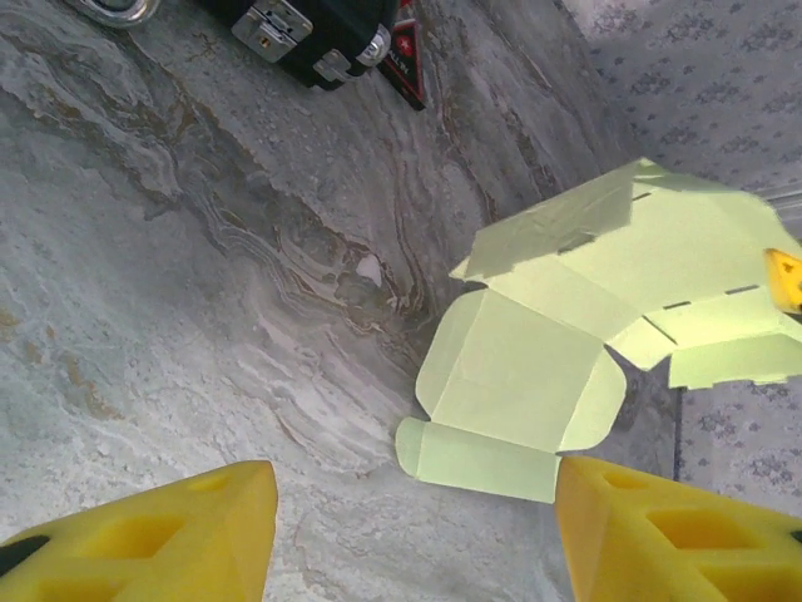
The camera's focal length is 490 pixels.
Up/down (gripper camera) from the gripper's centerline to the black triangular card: up
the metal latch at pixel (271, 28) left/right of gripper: left
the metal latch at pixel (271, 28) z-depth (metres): 0.241
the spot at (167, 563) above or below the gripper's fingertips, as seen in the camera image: below
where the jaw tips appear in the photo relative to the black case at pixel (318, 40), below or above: below
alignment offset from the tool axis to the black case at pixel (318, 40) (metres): 0.049 to the left, then 0.084 up
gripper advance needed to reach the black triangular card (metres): 0.312
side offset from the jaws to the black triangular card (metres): 0.011 to the left
